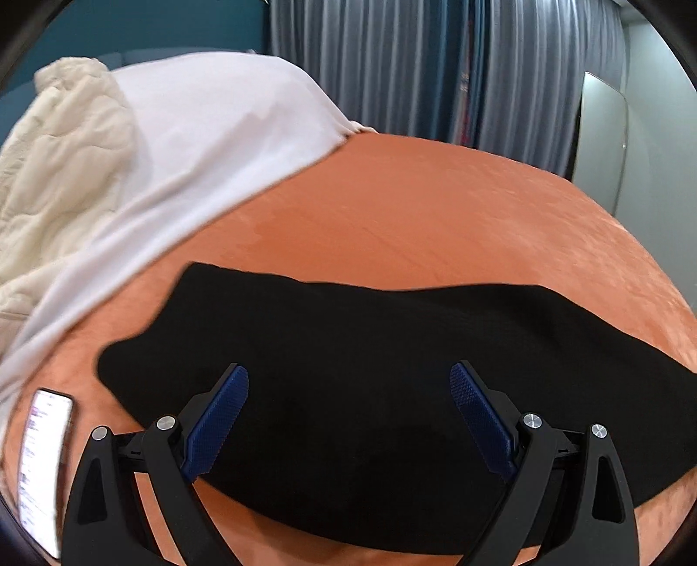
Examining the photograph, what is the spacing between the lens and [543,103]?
110.0 cm

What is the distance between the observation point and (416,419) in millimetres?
142

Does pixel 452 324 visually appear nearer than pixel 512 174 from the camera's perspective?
Yes

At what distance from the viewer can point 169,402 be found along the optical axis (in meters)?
0.134

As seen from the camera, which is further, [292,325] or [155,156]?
[155,156]

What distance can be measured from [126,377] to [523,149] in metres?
2.103

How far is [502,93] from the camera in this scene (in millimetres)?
1181

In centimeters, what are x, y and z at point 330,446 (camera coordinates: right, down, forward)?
(-1.0, 8.3, 12.9)

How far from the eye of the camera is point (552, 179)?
913 millimetres

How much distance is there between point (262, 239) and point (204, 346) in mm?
188

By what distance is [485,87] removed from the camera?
1.191 m

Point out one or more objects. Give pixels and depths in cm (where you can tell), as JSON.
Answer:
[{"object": "white sheet", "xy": [196, 144], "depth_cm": 35.2}, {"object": "orange bed cover", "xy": [436, 218], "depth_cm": 39.7}, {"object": "cream quilted jacket", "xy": [57, 166]}, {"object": "black pants", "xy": [392, 375], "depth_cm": 16.5}, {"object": "phone", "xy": [44, 457]}]

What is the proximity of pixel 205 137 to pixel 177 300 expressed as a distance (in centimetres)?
33.7

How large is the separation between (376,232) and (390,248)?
0.045 m

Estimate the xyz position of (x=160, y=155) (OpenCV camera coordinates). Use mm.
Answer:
(-305, -223, 313)

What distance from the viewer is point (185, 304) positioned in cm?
20.3

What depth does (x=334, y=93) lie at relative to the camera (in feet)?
4.979

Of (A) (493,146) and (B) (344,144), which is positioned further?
(A) (493,146)
